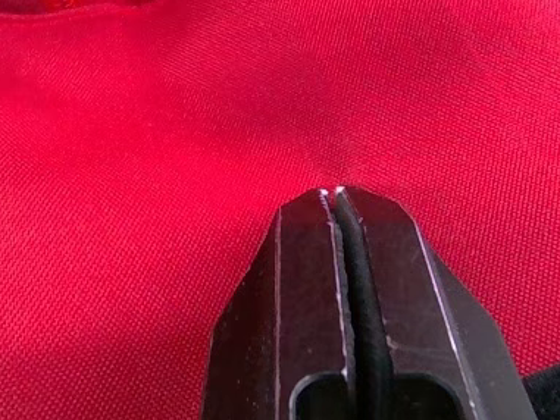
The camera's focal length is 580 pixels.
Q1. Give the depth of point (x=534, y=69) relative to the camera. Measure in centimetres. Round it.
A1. 11

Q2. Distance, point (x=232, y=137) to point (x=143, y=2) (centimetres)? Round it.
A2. 4

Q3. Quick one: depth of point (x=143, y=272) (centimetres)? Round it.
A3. 9

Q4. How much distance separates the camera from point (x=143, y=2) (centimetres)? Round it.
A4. 12

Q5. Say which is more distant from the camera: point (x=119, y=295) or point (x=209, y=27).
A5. point (x=209, y=27)

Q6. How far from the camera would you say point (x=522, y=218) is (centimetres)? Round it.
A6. 10

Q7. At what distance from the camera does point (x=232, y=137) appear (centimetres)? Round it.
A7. 11

